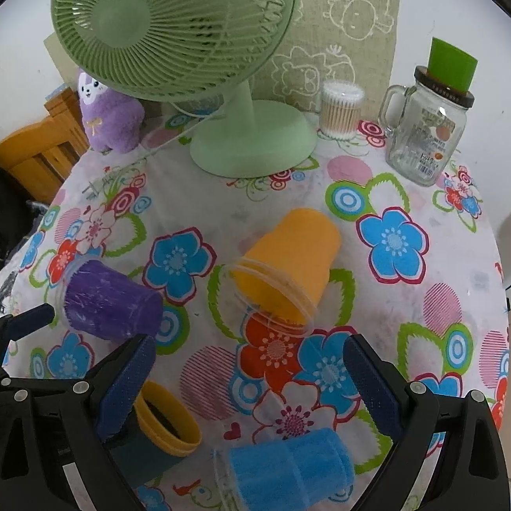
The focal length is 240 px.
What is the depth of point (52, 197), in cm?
64.0
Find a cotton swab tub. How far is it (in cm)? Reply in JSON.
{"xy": [341, 110], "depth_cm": 24.5}
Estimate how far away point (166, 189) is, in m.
0.284
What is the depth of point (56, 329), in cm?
22.4
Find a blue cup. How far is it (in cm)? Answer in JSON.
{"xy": [290, 467], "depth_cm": 10.6}
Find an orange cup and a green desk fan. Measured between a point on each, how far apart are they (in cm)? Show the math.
Orange cup: at (284, 263), depth ≈ 14.7 cm
Green desk fan: at (250, 142), depth ≈ 27.1 cm
Difference across the image ≈ 15.5 cm
Depth difference = 27.1 − 14.7 = 12.4 cm
Distance = √(difference across the image² + depth difference²) = √(15.5² + 12.4²) = 19.8 cm
